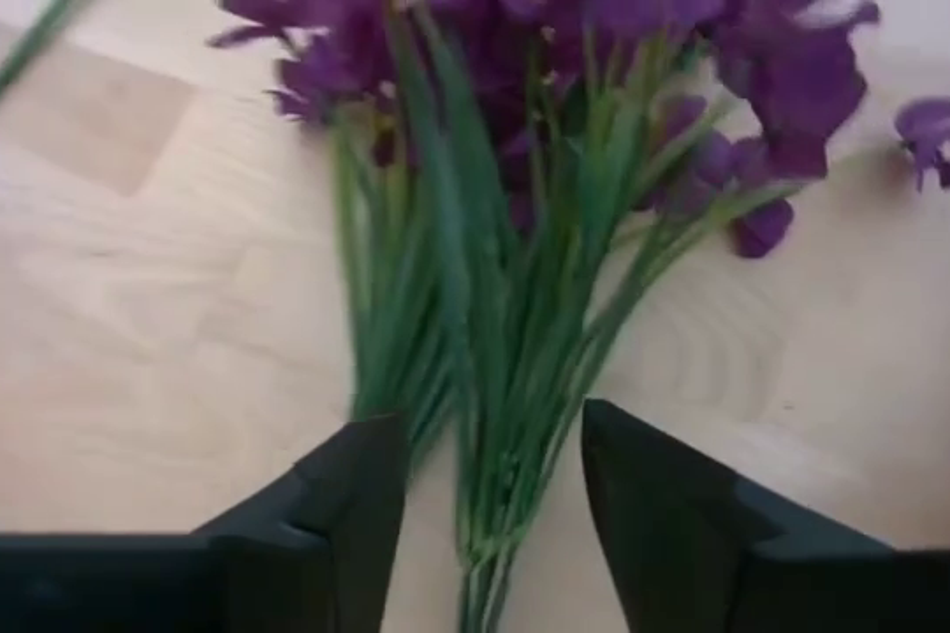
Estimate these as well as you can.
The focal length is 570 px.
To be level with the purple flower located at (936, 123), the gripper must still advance 10.2 cm.
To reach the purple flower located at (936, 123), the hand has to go right.
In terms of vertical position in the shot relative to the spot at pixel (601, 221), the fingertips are further down.
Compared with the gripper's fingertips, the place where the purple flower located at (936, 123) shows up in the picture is higher.
